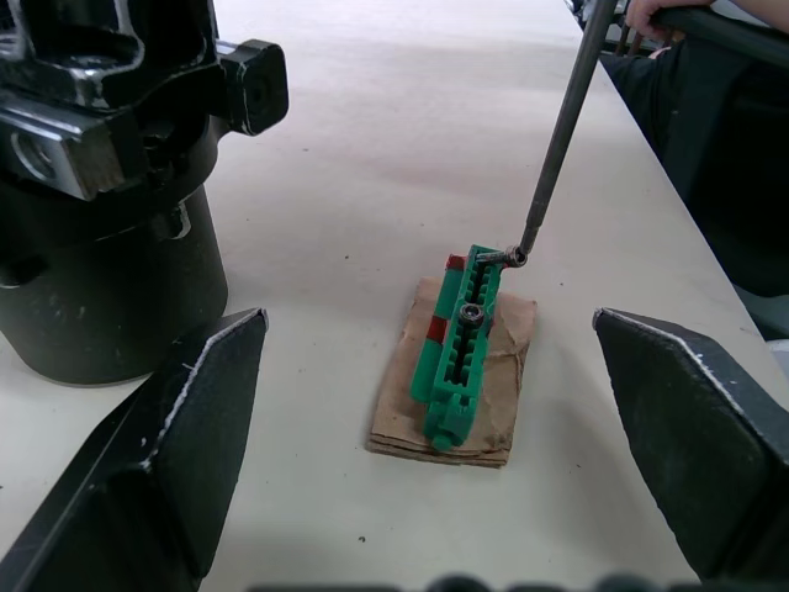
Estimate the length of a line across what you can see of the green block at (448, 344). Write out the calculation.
Actual span ≈ 1.3 cm
Opposite edges: (426, 339), (486, 354)
Span in the image = √((486 - 426)² + (354 - 339)²) = 62 px
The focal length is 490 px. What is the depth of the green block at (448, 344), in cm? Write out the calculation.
Distance = focal length × actual span / span in the image = 490 × 1.3 / 62 = 10.3 cm
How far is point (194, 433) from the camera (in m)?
0.064
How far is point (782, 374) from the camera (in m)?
0.112
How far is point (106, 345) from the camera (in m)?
0.096
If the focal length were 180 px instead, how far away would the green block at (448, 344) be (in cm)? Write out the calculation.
Distance = focal length × actual span / span in the image = 180 × 1.3 / 62 = 3.8 cm
